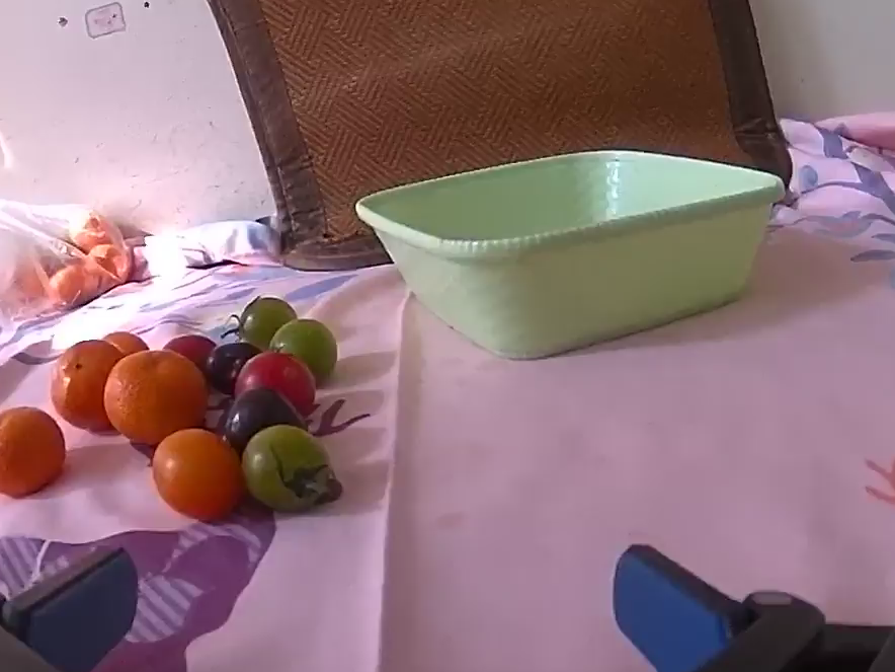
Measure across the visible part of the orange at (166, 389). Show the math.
Real span ≈ 4.1 cm
Edges: (107, 415), (202, 374)
Span in pixels = √((202 - 107)² + (415 - 374)²) = 103 px
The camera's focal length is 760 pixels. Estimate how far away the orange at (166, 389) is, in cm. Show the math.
Depth = focal length · real span / span in pixels = 760 · 4.1 / 103 = 30.3 cm
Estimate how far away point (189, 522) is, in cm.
23.6
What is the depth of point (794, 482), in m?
0.19
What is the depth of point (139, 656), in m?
0.18
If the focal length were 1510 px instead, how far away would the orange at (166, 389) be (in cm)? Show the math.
Depth = focal length · real span / span in pixels = 1510 · 4.1 / 103 = 60.1 cm
